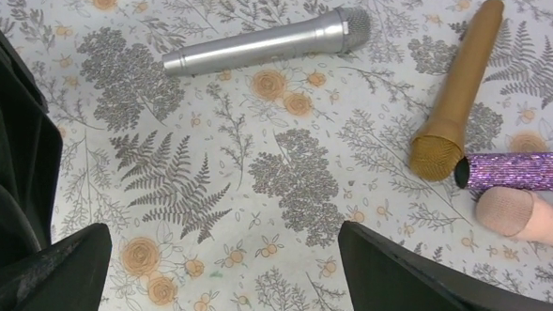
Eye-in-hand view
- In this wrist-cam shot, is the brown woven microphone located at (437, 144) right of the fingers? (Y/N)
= Y
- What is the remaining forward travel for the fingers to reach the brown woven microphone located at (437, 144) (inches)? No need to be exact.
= 8
